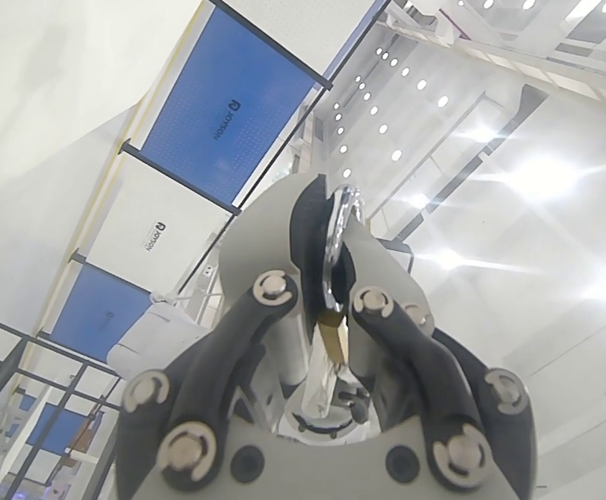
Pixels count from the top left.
camera-to-point (446, 193) distance - 532 centimetres
distance from camera to point (461, 150) - 526 centimetres
farthest of point (101, 265) and point (245, 346) - point (101, 265)
depth of point (135, 429) - 7 centimetres
distance from point (470, 175) to point (446, 193) - 44 centimetres
line length point (245, 346) to point (589, 45) - 575 centimetres
